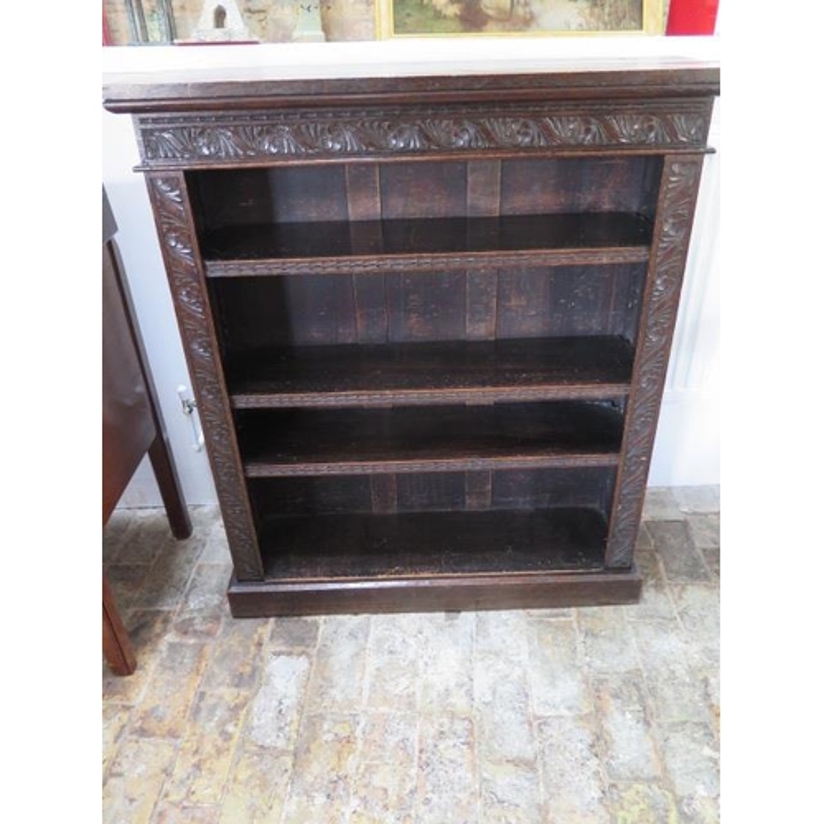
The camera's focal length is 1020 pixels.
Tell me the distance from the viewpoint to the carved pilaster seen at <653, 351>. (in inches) About 81.8 inches
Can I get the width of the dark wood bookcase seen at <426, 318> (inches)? About 40.9 inches
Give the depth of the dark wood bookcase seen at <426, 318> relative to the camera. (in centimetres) About 227.9 centimetres
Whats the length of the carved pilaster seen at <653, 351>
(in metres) About 0.835 metres
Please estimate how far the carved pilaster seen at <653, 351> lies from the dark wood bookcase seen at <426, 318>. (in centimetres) About 50.9 centimetres
